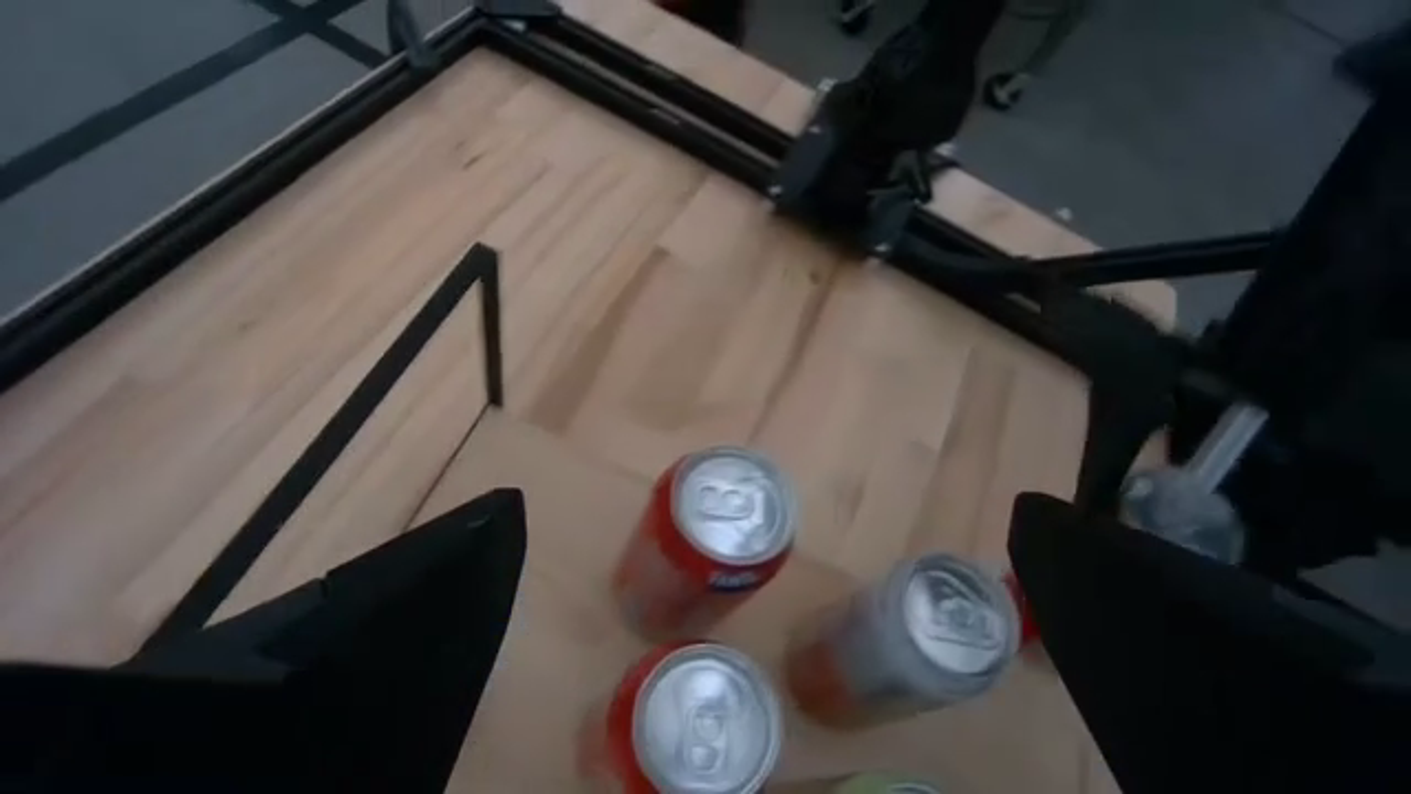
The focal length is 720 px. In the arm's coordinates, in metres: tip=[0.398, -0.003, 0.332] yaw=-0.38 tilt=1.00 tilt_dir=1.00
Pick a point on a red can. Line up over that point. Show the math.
Red can: pixel (713, 539)
Going straight down, the gripper lands: below the picture
Offset right in the picture: about 0.038 m
Offset up in the picture: about 0.077 m
Picture right, in the arm's axes = (cos(yaw), sin(yaw)) = (cos(-0.38), sin(-0.38)) = (0.929, -0.371)
Picture up, in the arm's axes = (-sin(yaw), cos(yaw)) = (0.371, 0.929)
Move = offset right * picture right + offset up * picture up = 0.038 * (0.929, -0.371) + 0.077 * (0.371, 0.929) = (0.064, 0.057) m
Target = tip + move = (0.398, -0.003) + (0.064, 0.057) = (0.462, 0.054) m
Length of the move = sqrt(0.064^2 + 0.057^2) = 0.086 m
Already lined up (within 0.02 m)? 0.086 >= 0.02, so no
